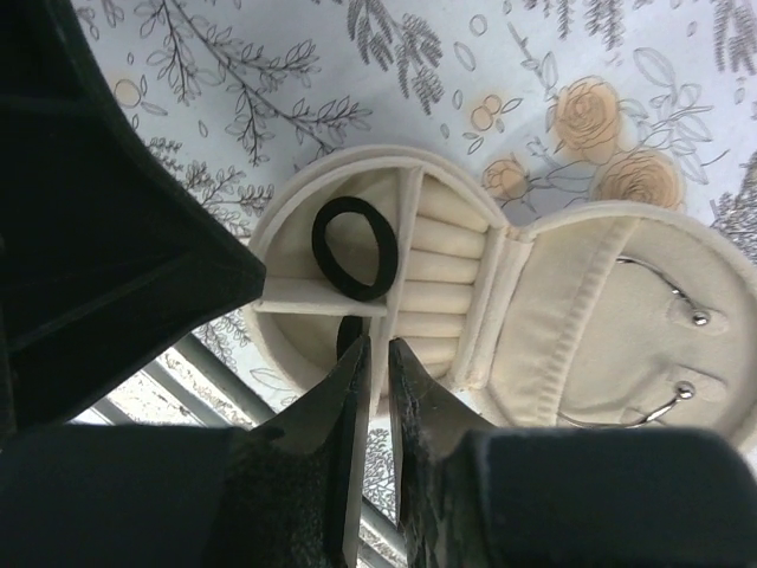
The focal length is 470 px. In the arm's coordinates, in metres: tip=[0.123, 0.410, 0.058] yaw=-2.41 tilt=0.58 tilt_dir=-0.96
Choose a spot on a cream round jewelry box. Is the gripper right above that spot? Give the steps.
Cream round jewelry box: at (600, 314)
Going straight down, the gripper lands at: (377, 329)
Error right in the image ≈ 0.077 m
Error up in the image ≈ 0.006 m
Image right, in the arm's axes = (cos(yaw), sin(yaw)) = (cos(-2.41), sin(-2.41)) = (-0.744, -0.668)
Image up, in the arm's axes = (-sin(yaw), cos(yaw)) = (0.668, -0.744)
Move = error right × image right + error up × image up = 0.077 × (-0.744, -0.668) + 0.006 × (0.668, -0.744) = (-0.053, -0.056) m
Goal = tip + move = (0.123, 0.410) + (-0.053, -0.056) = (0.070, 0.354) m
Length of the move = √((-0.053)² + (-0.056)²) = 0.077 m
Lined up (within 0.02 m)? 0.077 ≥ 0.02, so no
